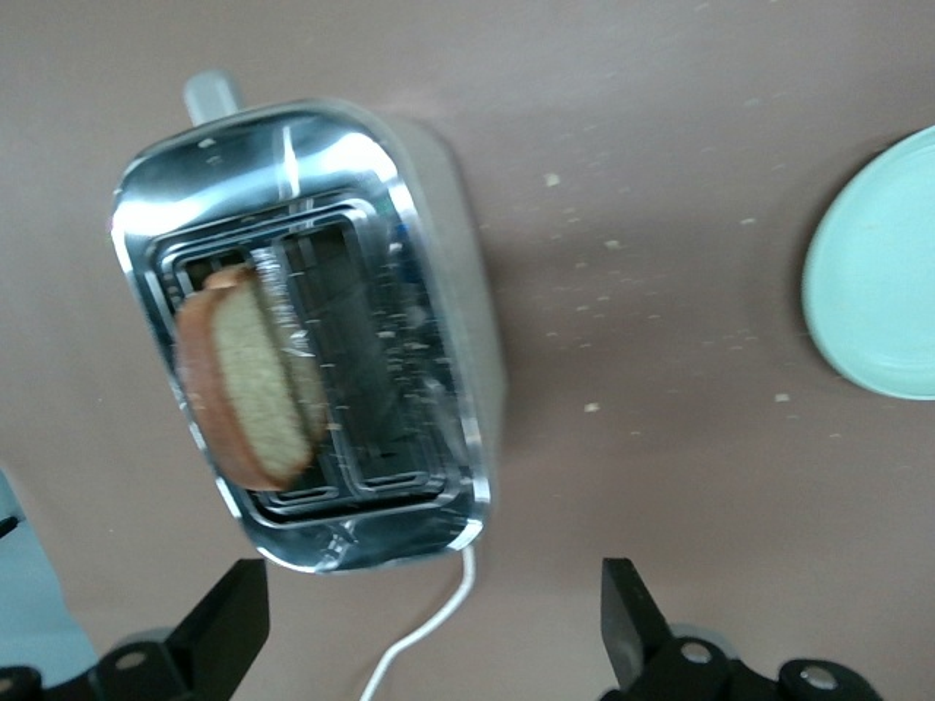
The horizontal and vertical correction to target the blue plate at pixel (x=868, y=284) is 29.9cm to the right and 9.3cm up.
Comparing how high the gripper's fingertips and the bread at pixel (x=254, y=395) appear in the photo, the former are lower.
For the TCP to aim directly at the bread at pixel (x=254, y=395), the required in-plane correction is 9.0cm to the left and 3.6cm up.
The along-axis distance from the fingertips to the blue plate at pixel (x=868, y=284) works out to 25.4cm.
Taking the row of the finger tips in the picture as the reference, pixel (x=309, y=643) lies below it.
